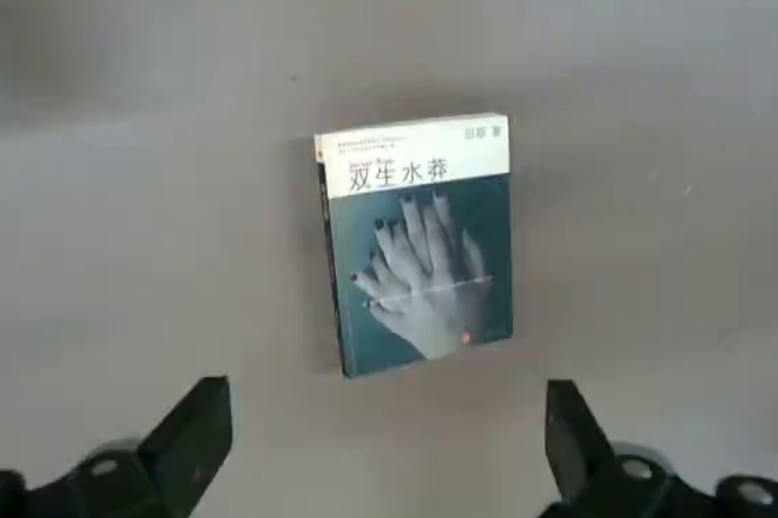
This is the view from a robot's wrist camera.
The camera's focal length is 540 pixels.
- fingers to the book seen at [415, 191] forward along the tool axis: 0.297 metres
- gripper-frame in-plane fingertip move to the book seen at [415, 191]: left: 0.001 metres, up: 0.032 metres
